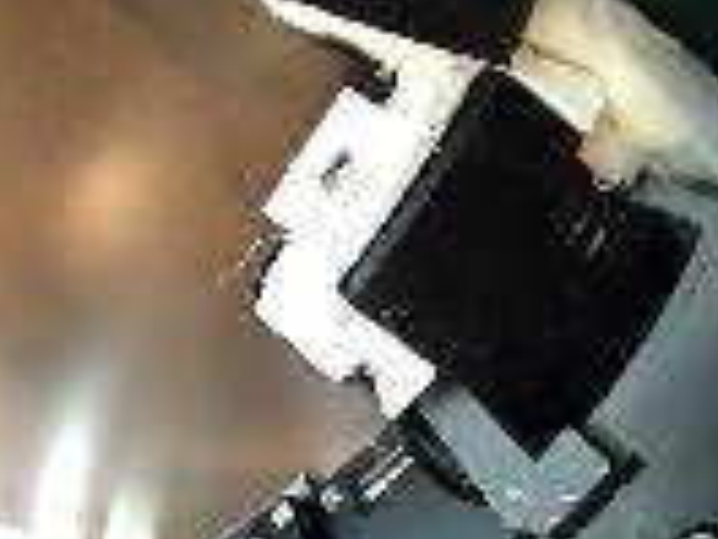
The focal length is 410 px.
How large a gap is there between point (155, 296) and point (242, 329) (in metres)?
0.019

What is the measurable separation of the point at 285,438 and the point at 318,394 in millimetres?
26

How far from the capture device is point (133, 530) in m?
0.215

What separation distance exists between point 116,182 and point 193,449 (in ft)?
0.323

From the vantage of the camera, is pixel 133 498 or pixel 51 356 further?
pixel 133 498

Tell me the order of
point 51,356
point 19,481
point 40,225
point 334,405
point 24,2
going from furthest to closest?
point 19,481, point 334,405, point 51,356, point 40,225, point 24,2

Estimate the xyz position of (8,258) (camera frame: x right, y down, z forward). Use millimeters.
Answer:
(-64, 0, 58)

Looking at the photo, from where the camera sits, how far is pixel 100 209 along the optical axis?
0.180ft

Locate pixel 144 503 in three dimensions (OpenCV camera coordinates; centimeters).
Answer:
(-9.0, 11.7, 16.7)

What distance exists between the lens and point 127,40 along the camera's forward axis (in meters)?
0.039

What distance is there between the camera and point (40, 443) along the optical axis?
118 millimetres

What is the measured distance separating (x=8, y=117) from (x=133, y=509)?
0.208m

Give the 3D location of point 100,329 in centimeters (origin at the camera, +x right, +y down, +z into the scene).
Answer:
(-5.2, 1.5, 7.5)

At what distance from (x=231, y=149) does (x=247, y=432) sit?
88 millimetres

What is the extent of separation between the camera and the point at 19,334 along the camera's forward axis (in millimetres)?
73

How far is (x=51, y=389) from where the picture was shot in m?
0.091

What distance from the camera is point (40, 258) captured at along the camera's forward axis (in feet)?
0.194

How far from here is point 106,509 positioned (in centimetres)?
18.0

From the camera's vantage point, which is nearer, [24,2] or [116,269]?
[24,2]

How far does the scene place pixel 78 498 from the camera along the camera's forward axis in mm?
167

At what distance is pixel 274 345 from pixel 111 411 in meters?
0.058

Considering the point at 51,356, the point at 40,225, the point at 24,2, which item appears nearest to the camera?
the point at 24,2

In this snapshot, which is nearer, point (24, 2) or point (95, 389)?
point (24, 2)
